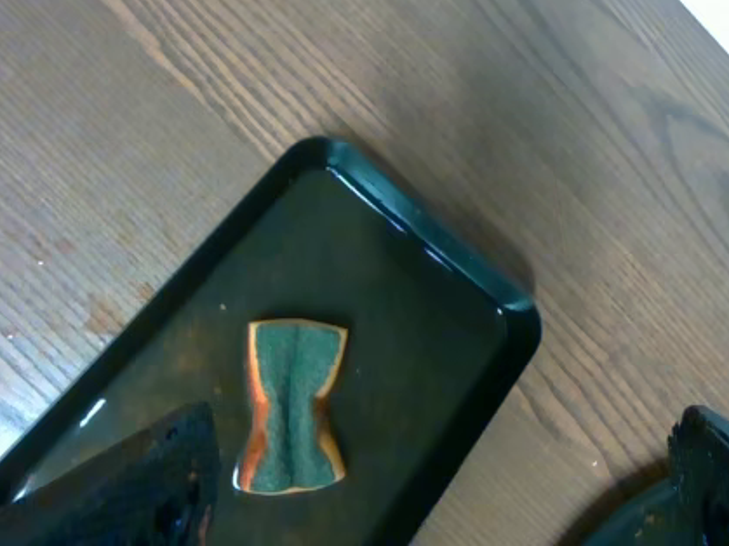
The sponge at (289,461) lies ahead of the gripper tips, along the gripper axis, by 5.8in.
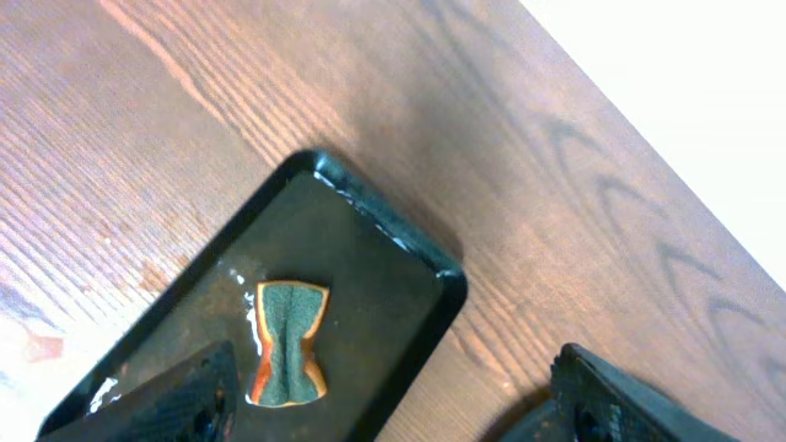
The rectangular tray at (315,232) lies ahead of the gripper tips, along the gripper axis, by 9.3in.
